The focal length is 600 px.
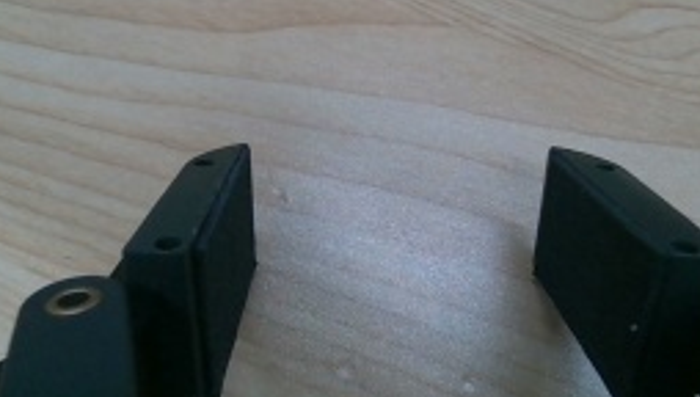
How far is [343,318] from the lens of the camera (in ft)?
0.34

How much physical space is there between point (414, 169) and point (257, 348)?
45mm

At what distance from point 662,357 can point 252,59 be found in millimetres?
96

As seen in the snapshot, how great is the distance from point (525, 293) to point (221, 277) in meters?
0.06

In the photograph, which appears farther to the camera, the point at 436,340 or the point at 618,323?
the point at 436,340

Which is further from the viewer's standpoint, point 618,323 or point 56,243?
point 56,243

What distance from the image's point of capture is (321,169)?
4.63 inches

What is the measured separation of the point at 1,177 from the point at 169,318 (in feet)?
0.23

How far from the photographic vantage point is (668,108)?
12.4 centimetres

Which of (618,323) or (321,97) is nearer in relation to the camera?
(618,323)

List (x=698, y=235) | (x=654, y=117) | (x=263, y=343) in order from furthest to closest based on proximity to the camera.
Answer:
(x=654, y=117)
(x=263, y=343)
(x=698, y=235)

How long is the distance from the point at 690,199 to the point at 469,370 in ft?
0.18

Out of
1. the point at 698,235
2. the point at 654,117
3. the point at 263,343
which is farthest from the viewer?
the point at 654,117

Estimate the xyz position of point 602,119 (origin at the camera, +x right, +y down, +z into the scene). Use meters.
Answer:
(0.052, -0.016, 0.123)

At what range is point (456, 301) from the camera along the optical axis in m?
0.11

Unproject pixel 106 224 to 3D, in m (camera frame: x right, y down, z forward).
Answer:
(-0.046, 0.005, 0.112)

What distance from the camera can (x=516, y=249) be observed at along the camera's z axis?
0.11 metres

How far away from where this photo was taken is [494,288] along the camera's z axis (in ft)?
0.35

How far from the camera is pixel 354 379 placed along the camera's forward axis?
0.10 meters

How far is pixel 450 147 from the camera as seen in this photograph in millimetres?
120

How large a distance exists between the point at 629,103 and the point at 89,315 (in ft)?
0.36

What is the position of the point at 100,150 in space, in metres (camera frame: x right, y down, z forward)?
(-0.050, -0.010, 0.119)

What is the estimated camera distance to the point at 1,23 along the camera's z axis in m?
0.13
